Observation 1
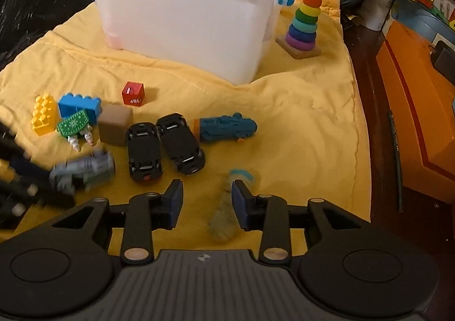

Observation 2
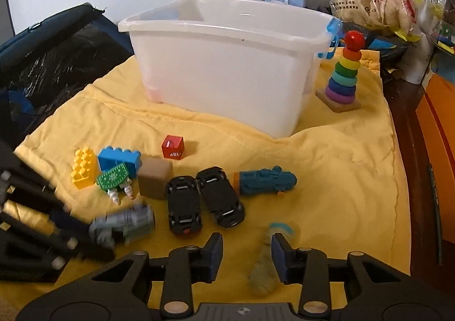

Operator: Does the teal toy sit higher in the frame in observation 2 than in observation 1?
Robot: no
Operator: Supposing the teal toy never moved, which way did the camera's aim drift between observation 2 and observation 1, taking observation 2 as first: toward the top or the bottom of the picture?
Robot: the bottom
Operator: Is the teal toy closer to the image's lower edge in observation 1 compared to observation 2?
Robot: no
